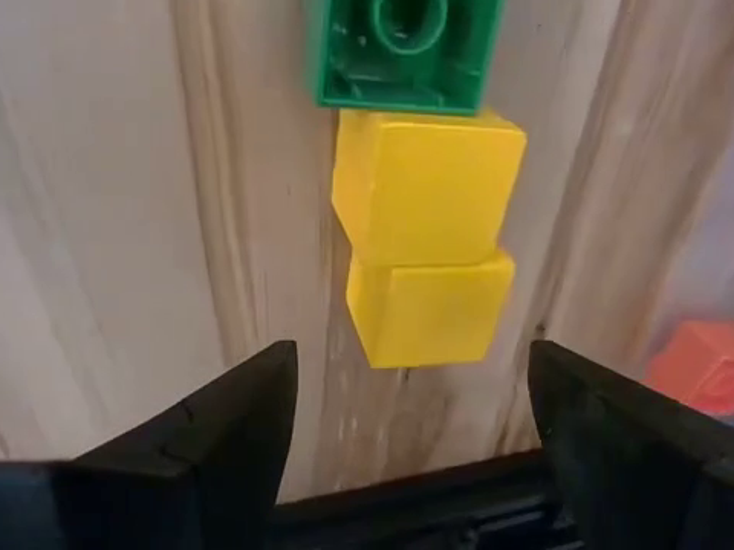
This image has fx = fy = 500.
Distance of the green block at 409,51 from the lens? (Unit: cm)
roughly 8.5 cm
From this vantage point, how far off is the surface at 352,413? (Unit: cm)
roughly 17.7 cm
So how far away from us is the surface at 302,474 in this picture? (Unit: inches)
roughly 7.4 in
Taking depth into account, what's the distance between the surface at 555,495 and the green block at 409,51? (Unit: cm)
roughly 19.6 cm
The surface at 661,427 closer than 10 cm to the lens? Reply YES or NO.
YES
